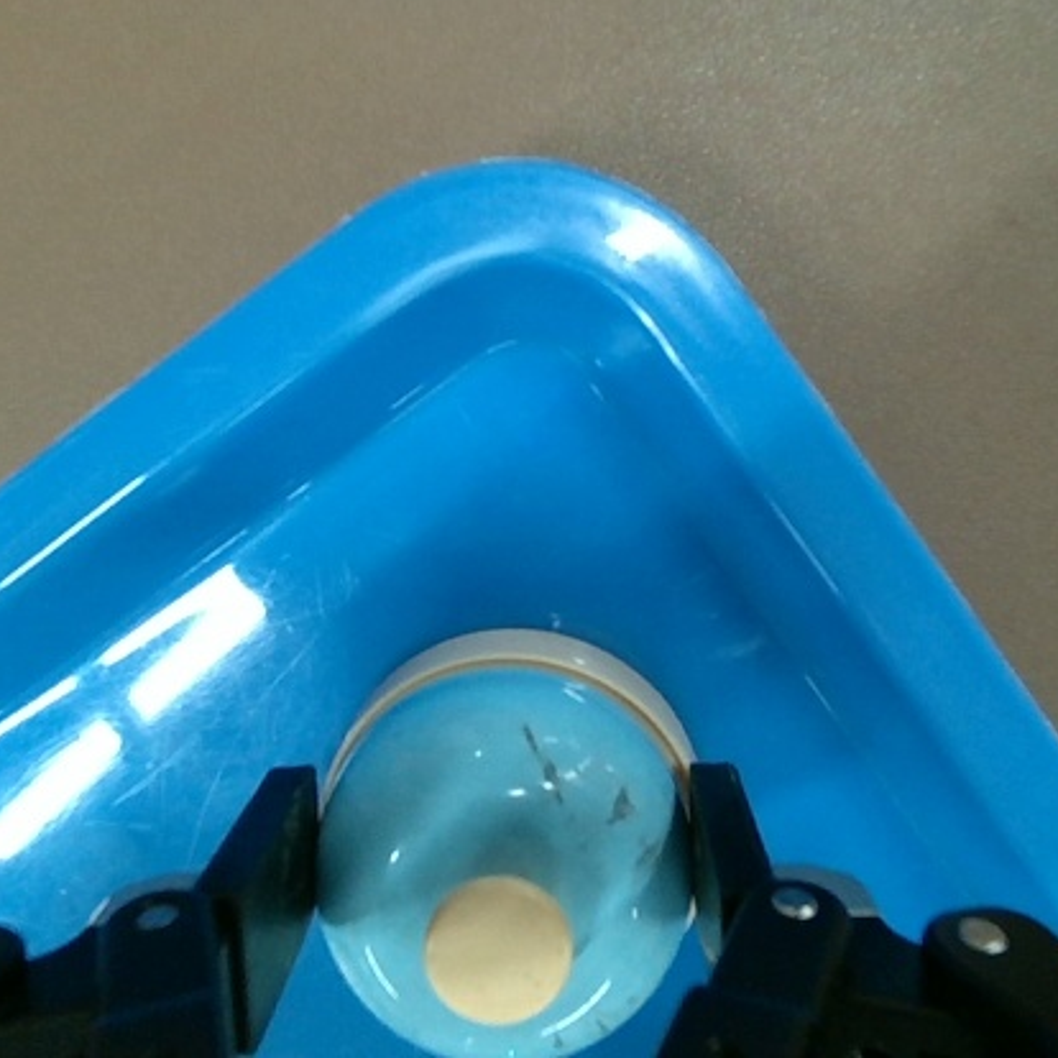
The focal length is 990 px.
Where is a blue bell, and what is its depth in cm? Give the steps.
Location: (502, 816)
Edges: (320, 843), (688, 843)
Span in the image = 688 - 320 = 368 px
Actual span ~ 5.1 cm
Distance from the camera = focal length * actual span / span in the image = 990 * 5.1 / 368 = 13.7 cm
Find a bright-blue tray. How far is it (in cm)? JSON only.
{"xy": [586, 215], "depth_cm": 13.2}
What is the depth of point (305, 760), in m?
0.171
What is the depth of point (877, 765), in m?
0.166
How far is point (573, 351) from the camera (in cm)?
16.1
